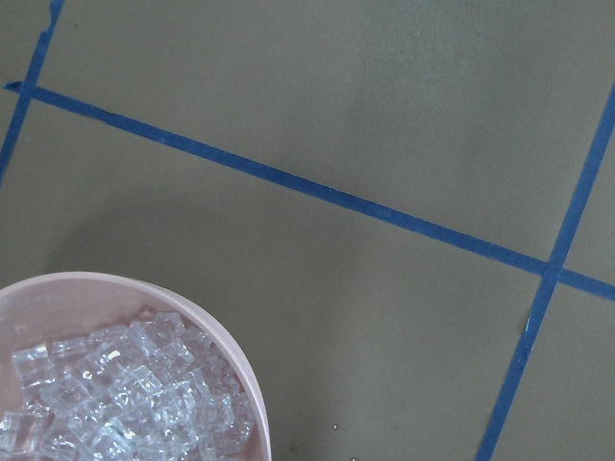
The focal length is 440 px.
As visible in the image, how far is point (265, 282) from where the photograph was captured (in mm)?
320

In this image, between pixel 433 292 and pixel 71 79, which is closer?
pixel 433 292

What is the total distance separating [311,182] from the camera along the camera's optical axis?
0.32 m

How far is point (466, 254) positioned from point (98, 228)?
0.27m

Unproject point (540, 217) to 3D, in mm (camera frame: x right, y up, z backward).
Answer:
(159, 8, -305)

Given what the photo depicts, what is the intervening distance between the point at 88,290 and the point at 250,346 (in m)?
0.12

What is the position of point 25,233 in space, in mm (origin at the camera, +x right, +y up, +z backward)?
(-214, -4, -335)

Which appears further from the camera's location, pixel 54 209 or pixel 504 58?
pixel 54 209

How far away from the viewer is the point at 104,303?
291 millimetres

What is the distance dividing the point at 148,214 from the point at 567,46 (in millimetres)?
318

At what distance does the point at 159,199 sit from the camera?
1.071 ft

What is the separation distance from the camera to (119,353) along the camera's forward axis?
0.964 feet

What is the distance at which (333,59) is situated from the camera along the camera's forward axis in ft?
1.04

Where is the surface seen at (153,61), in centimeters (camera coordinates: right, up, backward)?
(-11.4, 12.3, -32.7)

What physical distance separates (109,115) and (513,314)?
0.32 m

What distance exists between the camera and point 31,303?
0.26 m

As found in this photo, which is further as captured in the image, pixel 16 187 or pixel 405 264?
pixel 16 187

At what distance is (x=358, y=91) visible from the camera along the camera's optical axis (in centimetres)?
31.6

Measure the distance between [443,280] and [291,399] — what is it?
13.7 centimetres

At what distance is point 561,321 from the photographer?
0.30 meters

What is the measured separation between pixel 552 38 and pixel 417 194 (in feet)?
0.46
